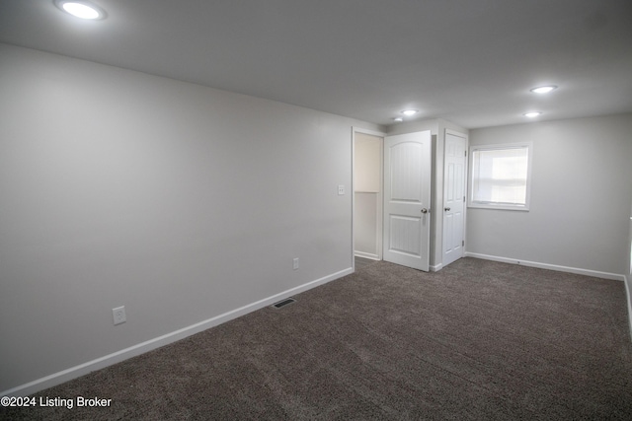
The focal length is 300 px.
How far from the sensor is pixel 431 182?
4.21 metres

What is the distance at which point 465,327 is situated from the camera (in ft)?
8.80

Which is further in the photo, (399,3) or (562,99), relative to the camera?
(562,99)

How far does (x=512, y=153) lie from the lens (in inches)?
178

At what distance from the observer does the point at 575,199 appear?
404cm

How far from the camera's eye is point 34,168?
187cm

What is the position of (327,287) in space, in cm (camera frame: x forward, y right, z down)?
(371, 14, 96)

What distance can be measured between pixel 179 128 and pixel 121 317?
1.55 meters

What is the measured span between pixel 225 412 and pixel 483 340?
2060 mm

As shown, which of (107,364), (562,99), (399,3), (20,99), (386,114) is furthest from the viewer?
(386,114)

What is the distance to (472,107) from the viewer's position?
3422mm

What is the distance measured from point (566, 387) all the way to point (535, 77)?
7.44ft

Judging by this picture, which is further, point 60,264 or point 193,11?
point 60,264

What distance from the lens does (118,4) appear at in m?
1.39

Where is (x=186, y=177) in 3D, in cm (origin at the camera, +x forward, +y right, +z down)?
(252, -110, -28)

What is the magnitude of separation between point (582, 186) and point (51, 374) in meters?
5.87

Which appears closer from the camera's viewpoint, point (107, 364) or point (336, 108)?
point (107, 364)

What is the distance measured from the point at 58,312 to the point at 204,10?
2.11m

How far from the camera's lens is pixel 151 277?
238 cm

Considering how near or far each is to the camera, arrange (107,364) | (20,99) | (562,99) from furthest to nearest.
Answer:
(562,99) > (107,364) > (20,99)

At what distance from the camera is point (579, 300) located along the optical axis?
3.25 meters

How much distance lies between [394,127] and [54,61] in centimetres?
396

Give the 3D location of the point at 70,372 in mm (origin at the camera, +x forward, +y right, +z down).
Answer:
(2039, -1688, 1114)
